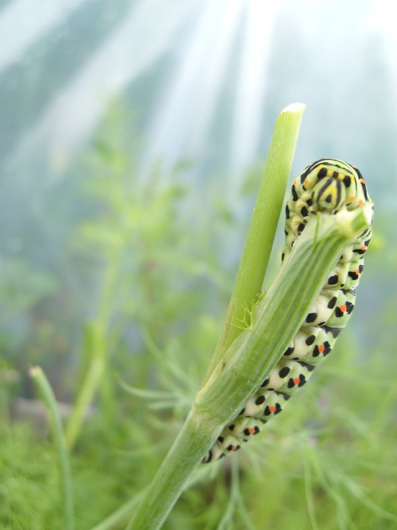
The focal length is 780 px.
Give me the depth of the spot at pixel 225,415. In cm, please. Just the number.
9.3
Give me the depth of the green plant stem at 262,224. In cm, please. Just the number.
8.7
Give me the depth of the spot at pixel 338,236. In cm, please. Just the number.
8.0
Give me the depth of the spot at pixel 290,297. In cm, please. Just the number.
8.4
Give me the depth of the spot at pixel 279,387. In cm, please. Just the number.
10.5
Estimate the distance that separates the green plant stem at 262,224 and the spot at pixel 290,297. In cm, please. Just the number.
0.9
